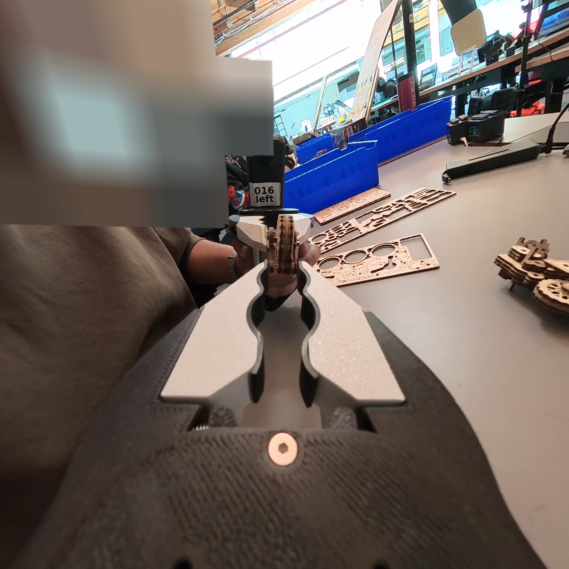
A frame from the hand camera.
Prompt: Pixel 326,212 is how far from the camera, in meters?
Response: 0.595 m

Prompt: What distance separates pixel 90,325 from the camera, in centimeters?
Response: 19.8 cm

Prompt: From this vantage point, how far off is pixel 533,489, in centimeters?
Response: 12.0 cm

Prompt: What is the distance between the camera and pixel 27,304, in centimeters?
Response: 16.7 cm

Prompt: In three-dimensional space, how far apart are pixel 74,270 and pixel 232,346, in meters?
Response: 0.207 m

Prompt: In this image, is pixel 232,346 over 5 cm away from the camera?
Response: Yes

